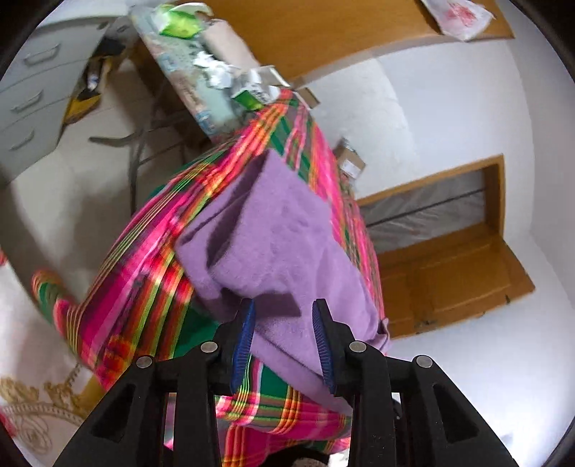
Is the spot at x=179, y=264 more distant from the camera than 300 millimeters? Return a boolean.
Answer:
false
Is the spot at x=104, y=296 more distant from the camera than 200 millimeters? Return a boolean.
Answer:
false
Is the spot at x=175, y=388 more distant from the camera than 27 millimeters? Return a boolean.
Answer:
true
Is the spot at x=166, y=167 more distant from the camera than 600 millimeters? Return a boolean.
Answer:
true
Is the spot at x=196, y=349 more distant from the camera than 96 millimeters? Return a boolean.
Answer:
false
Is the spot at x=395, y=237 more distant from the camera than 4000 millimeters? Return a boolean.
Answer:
false
